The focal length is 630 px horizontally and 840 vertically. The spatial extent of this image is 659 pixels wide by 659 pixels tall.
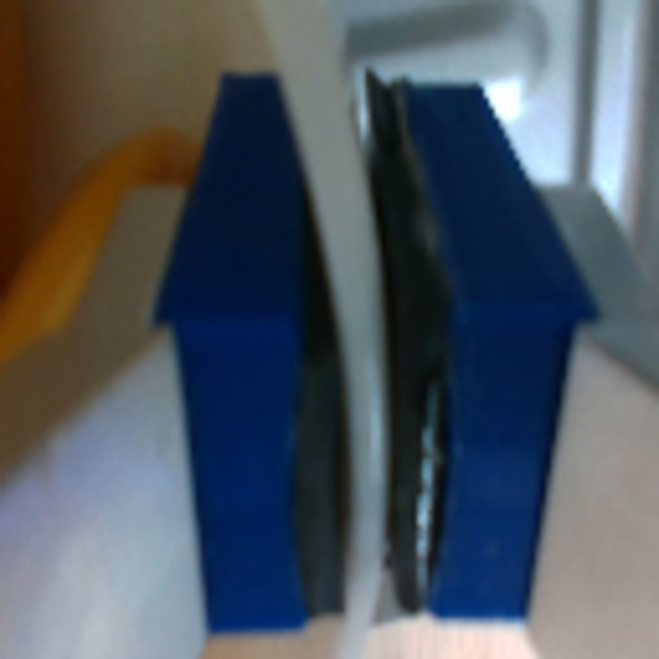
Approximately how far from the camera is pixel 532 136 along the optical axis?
20.2 cm

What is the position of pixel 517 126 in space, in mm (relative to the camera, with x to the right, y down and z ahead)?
(59, -48, 201)

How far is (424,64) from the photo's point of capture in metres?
0.194

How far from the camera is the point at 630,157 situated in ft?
0.667

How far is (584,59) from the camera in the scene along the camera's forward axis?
196mm

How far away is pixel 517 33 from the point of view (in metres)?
0.193

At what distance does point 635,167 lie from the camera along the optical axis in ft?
0.669

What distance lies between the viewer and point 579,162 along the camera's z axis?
0.670 feet

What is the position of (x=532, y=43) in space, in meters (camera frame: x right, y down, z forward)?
(0.061, -0.064, 0.194)

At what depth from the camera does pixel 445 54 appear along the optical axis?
0.636 ft

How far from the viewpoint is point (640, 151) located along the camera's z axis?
7.98 inches

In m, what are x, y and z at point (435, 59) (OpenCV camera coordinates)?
(0.032, -0.061, 0.194)
